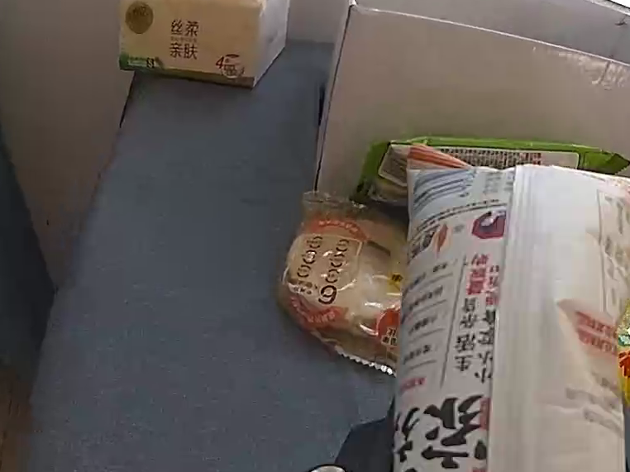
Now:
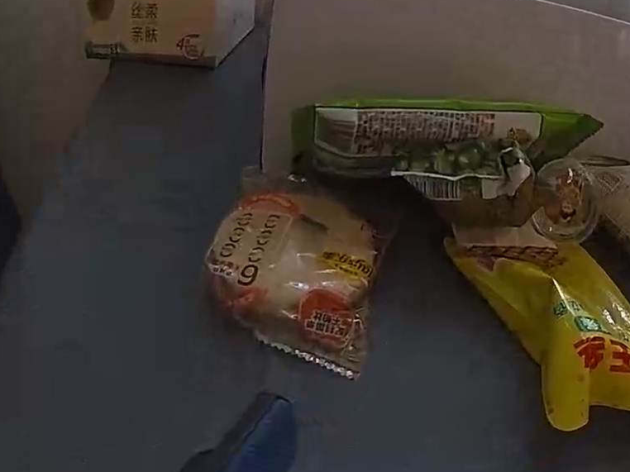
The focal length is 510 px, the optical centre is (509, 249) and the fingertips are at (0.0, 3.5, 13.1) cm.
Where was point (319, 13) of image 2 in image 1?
[384, 54]
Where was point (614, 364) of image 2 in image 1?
out of view
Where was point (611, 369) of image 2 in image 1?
out of view
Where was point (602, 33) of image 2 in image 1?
[627, 79]
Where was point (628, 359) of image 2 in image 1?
out of view
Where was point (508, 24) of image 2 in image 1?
[552, 72]
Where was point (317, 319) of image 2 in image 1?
[391, 335]
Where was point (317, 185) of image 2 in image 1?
[377, 212]
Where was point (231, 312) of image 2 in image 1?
[310, 328]
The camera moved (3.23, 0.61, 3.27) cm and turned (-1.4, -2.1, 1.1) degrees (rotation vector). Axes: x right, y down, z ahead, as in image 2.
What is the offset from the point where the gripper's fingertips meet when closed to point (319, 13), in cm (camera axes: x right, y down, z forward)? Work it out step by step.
Same point in image 1: (384, 54)
Lens distortion: too large to triangulate
Depth ≈ 20.7 cm
Right of the camera ≈ -8.8 cm
Down from the camera ≈ -11.0 cm
From the fingertips = (right, down, depth) - fingertips = (-8.8, -11.0, 20.7) - (0.0, 3.5, 13.1) = (-8.8, -14.5, 7.6) cm
Between the fingers? no
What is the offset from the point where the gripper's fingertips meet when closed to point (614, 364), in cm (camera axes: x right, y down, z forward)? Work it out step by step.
Same point in image 1: out of view, so can't triangulate
Depth ≈ 19.3 cm
Right of the camera ≈ 4.1 cm
Down from the camera ≈ 4.5 cm
From the fingertips = (right, down, depth) - fingertips = (4.1, 4.5, 19.3) - (0.0, 3.5, 13.1) = (4.1, 1.0, 6.2) cm
Between the fingers? no
